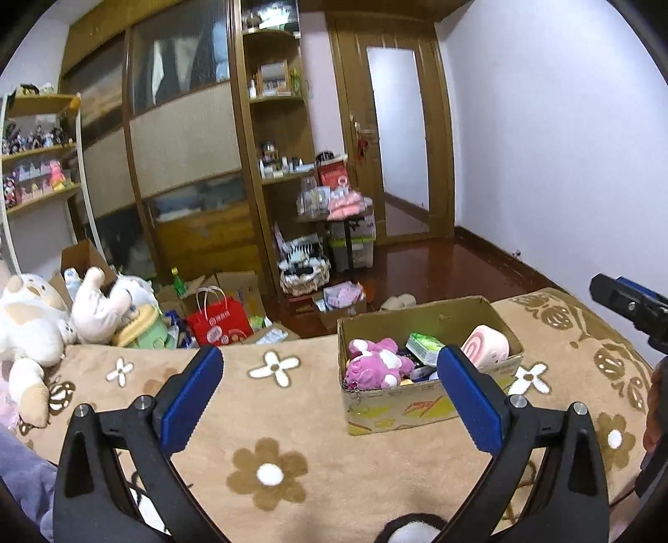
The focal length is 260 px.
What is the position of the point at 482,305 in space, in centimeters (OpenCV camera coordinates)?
(24.6, 5.3, 36.7)

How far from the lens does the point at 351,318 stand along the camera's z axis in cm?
38.4

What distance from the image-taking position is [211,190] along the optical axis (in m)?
1.276

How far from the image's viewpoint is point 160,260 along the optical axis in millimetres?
1316

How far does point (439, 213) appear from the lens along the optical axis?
2029 millimetres

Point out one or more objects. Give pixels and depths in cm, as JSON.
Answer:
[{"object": "bed", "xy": [292, 421], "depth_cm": 33.7}]

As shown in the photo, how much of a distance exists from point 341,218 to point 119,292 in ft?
3.148

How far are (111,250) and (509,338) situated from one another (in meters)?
2.061

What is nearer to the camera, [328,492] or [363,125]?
[328,492]

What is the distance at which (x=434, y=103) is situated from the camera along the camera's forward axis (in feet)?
5.334

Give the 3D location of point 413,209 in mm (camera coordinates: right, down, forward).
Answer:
(689, -531, 2043)

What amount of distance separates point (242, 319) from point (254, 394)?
25.88 inches

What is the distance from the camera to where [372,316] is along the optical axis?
0.382 m

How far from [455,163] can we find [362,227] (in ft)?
3.712

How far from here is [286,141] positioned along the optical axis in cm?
135.5

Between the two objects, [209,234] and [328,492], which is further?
[209,234]

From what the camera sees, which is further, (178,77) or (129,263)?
(129,263)

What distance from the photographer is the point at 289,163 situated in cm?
139.8
